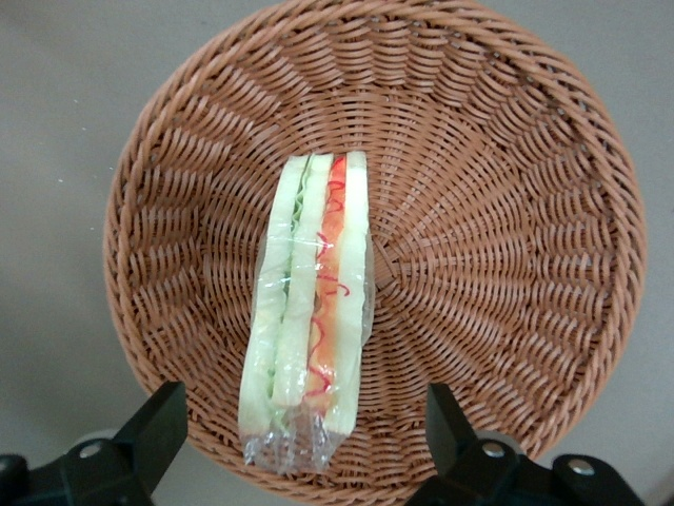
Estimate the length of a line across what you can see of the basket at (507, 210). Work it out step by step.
Real span ≈ 29.1 cm
Opposite edges: (103, 253), (646, 253)
Span in the image = 646 - 103 = 543 px
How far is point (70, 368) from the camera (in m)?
0.30
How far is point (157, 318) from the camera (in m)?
0.25
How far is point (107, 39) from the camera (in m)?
0.25
